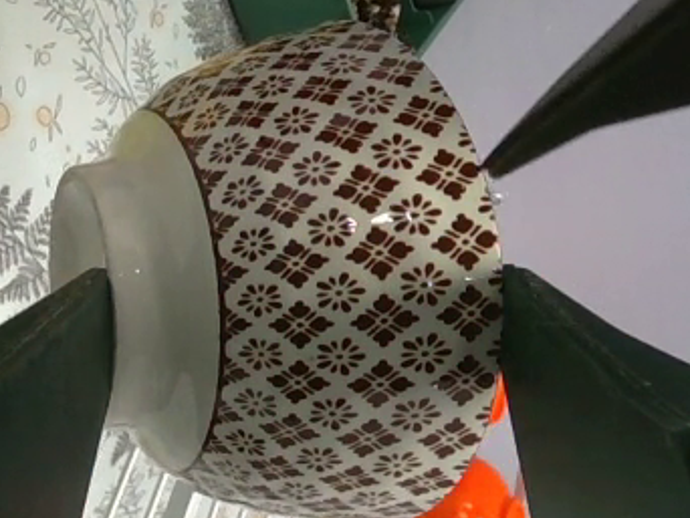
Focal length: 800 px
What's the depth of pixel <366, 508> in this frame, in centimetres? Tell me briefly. Pixel <366, 508> sits about 15.7 centimeters away.
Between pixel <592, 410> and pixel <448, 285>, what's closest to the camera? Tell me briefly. Pixel <592, 410> is nearer the lens.
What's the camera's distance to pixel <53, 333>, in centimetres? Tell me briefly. Close to 10.9 centimeters.
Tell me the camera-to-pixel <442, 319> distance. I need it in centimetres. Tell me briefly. It's 13.9 centimeters away.
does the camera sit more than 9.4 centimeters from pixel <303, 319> yes
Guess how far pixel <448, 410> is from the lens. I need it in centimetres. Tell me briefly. 14.6 centimeters or so.
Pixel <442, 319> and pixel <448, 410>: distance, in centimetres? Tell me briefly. About 1.8 centimeters apart.
